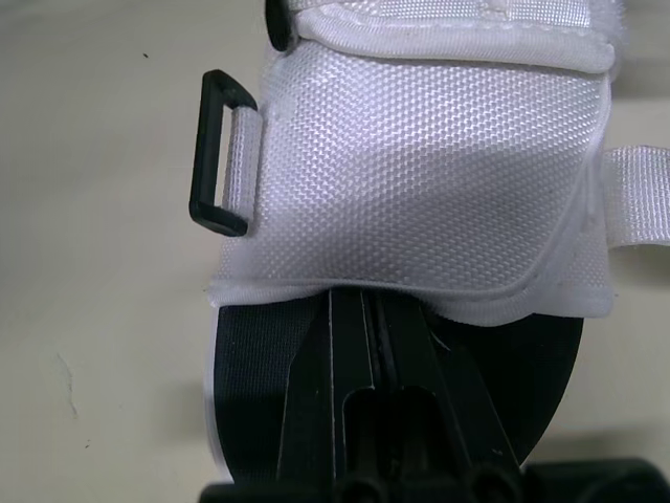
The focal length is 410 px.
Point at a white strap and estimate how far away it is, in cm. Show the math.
Pixel: (635, 170)
Edges: (637, 147), (637, 244)
Size in the image = 244 − 147 = 97 px
Actual size ≈ 2.4 cm
Distance = focal length × actual size ÷ size in the image = 410 × 2.4 ÷ 97 = 10.1 cm
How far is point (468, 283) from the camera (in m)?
0.080
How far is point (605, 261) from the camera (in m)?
0.093
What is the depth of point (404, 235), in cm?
8.0
